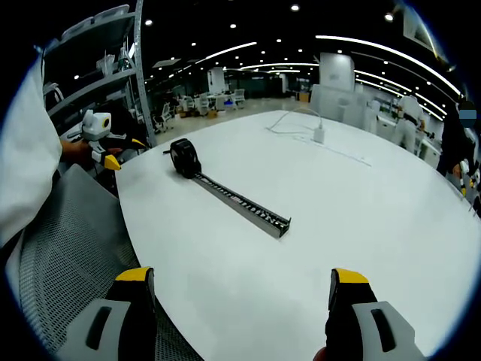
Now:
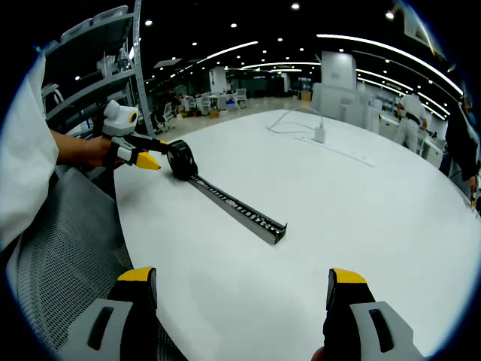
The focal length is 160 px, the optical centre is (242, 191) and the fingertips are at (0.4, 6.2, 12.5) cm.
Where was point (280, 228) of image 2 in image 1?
[284, 222]
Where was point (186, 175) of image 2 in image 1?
[189, 173]
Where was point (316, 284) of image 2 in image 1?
[317, 284]
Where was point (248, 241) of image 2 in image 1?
[252, 235]
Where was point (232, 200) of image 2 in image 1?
[237, 196]
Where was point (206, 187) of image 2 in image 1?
[210, 184]
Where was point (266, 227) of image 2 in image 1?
[271, 222]
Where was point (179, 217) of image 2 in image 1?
[184, 213]
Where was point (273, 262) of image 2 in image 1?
[277, 257]
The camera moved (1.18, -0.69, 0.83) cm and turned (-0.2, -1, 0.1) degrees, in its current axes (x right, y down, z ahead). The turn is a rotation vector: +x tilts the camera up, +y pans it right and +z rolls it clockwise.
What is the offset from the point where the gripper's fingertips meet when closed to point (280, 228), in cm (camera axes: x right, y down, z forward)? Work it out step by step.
Same point in image 1: (284, 222)
Lens distortion: small
With the camera's turn undone = (284, 222) rotated by (0.2, 1, -0.1) degrees = (287, 221)
Shift in x = 287 − 280 = 7 px, too small to triangulate
Depth ≈ 20.8 cm
Right of the camera ≈ 5.1 cm
Down from the camera ≈ 5.0 cm
From the fingertips = (right, down, depth) − fingertips = (5.1, 5.0, 20.8) − (0.4, 6.2, 12.5) = (4.7, -1.2, 8.3) cm
Would closing now pinch that exact spot? no
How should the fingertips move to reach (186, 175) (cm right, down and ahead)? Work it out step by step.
Same point in image 1: (189, 173)
Lens distortion: small
With the camera's turn undone = (189, 173) rotated by (0.2, 1, -0.1) degrees = (192, 173)
Shift in x = 192 − 186 = 6 px, too small to triangulate
Depth ≈ 33.8 cm
Right of the camera ≈ -12.5 cm
Down from the camera ≈ -3.5 cm
From the fingertips = (right, down, depth) − fingertips = (-12.5, -3.5, 33.8) − (0.4, 6.2, 12.5) = (-12.9, -9.7, 21.3) cm
Would closing now pinch that exact spot? no
